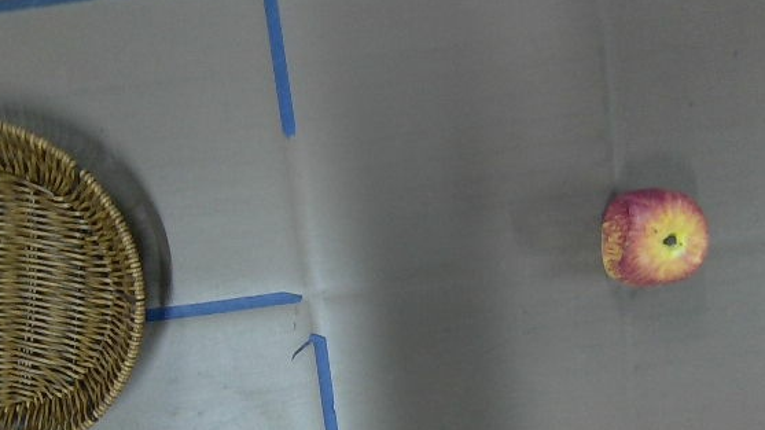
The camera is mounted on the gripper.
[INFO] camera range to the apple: 0.420 meters.
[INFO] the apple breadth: 0.068 meters.
